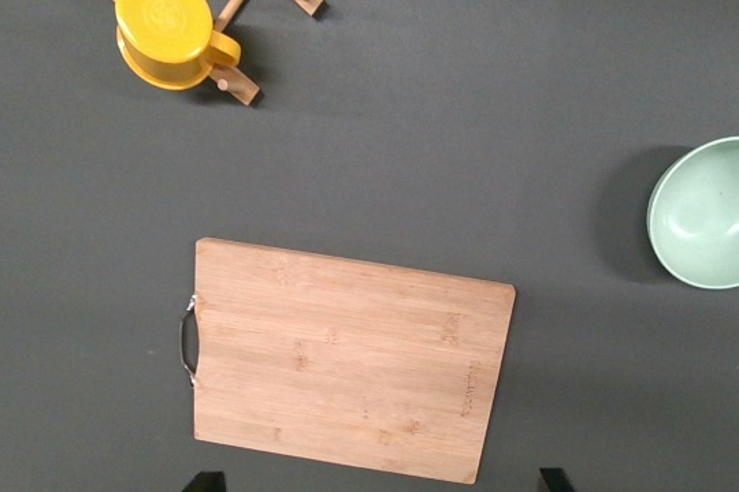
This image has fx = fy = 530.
The true width of the wooden board is 33 cm.
Seen from the camera, the wooden board lies at a depth of 57 cm.
